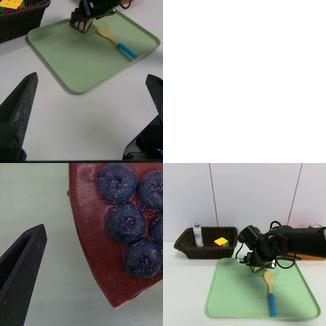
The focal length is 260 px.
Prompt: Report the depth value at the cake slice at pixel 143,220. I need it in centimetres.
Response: 9.9 centimeters

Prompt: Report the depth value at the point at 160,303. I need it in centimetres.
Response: 14.8 centimeters

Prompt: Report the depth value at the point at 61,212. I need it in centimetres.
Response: 15.7 centimeters

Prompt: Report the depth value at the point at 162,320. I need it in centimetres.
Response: 14.8 centimeters

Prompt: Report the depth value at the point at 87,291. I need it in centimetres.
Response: 15.8 centimeters

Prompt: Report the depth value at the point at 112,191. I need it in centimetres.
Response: 9.9 centimeters

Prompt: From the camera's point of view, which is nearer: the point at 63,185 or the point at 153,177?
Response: the point at 153,177

